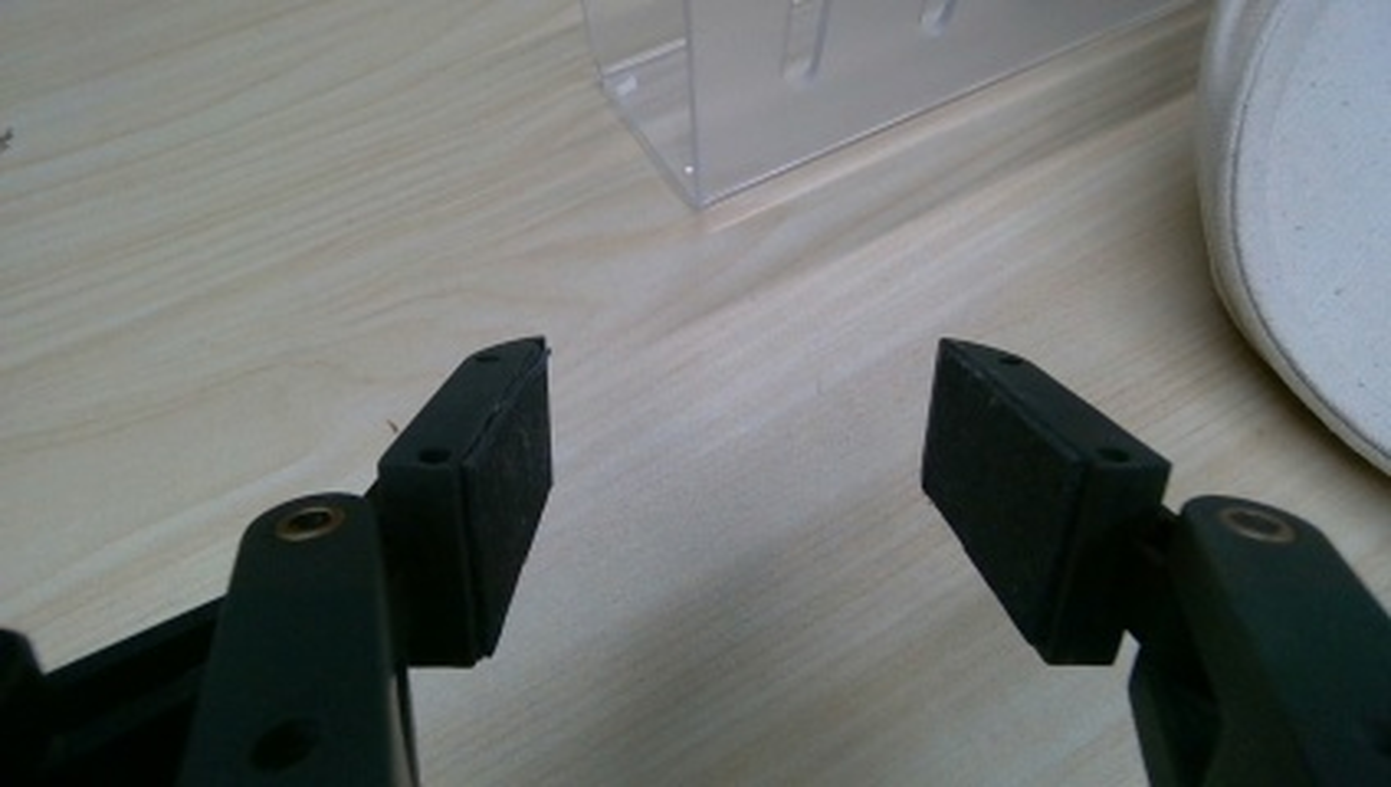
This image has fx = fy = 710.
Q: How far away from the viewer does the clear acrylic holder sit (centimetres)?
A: About 16.1cm
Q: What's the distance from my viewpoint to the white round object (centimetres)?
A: About 15.4cm
